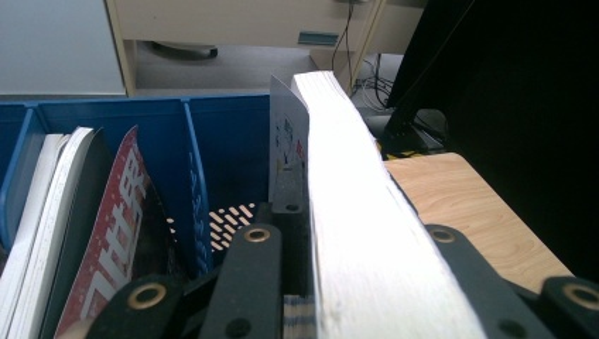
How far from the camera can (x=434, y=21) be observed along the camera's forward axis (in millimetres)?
1347

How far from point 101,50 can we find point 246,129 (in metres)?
1.31

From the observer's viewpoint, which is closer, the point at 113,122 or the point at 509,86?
the point at 113,122

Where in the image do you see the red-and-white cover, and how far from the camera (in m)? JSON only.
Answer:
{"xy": [113, 240], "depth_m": 0.163}

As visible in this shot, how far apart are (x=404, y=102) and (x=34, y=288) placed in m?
1.70

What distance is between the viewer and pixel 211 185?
280mm

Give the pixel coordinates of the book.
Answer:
(360, 212)

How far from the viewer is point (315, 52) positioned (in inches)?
83.48

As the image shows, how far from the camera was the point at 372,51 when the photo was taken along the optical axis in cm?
171.1

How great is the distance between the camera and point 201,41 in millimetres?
1372

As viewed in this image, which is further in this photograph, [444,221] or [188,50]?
[188,50]

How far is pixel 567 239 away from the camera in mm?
1156

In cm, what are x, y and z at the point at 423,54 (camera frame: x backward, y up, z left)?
(-145.1, 54.9, -58.4)

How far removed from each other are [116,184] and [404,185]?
0.53m

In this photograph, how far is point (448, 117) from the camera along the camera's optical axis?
171.3 centimetres

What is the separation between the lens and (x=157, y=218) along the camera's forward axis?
0.809 ft

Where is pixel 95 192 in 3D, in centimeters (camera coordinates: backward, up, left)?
(-17.2, -1.3, 11.6)

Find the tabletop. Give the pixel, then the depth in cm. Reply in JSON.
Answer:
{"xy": [458, 205], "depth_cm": 59.9}

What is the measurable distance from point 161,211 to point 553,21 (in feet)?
5.06
